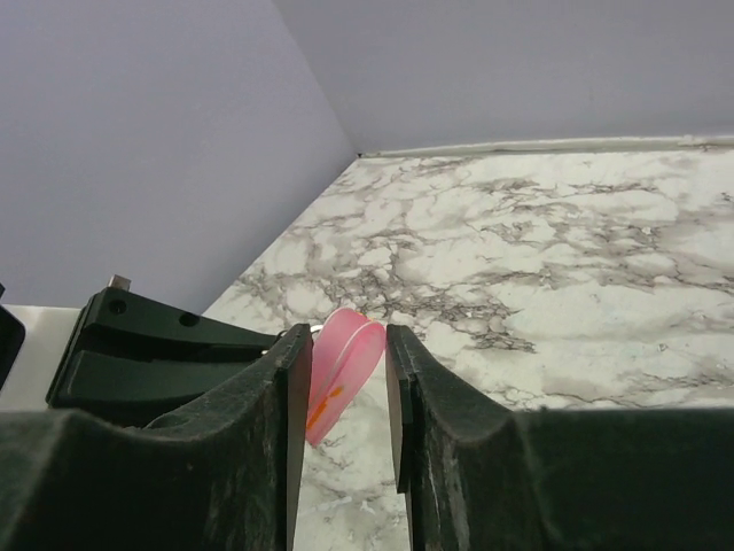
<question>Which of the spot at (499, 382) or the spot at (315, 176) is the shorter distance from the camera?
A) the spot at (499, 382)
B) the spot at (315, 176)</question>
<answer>A</answer>
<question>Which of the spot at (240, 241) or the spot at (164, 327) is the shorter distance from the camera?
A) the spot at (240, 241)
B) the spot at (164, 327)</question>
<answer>B</answer>
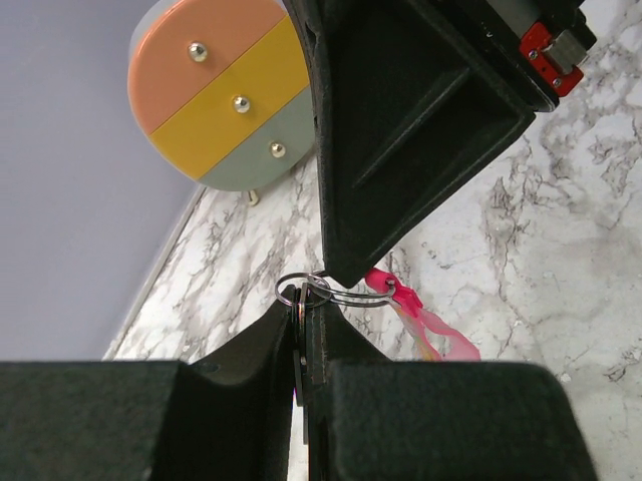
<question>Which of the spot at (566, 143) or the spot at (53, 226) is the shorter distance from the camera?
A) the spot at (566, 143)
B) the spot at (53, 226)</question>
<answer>A</answer>
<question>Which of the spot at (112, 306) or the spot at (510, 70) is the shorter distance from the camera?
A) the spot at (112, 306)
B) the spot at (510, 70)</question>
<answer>B</answer>
